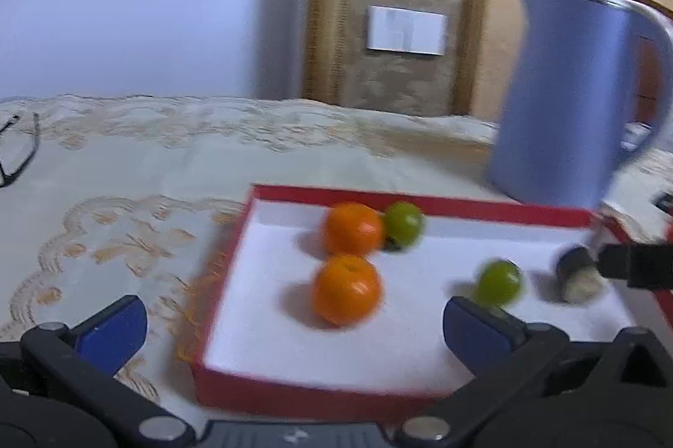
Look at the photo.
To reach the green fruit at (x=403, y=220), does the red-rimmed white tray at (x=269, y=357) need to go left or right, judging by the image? right
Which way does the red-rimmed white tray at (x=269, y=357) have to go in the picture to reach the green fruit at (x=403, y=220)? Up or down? up
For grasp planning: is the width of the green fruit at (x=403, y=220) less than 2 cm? No
